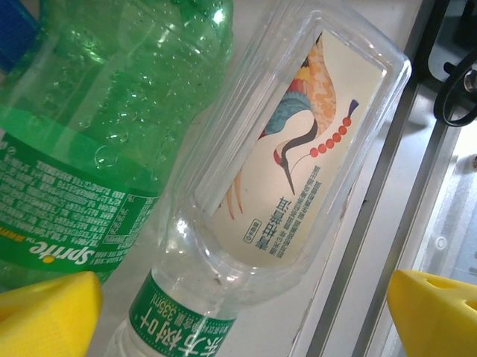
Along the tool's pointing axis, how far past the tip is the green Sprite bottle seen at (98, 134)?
0.9 cm

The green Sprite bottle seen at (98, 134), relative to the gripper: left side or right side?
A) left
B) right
A) left

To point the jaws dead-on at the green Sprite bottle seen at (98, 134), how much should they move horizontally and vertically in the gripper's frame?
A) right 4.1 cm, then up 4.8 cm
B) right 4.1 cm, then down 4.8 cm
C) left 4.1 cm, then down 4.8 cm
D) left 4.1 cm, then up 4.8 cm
D) left 4.1 cm, then up 4.8 cm

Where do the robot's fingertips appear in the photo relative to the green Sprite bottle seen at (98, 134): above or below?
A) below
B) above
A) below

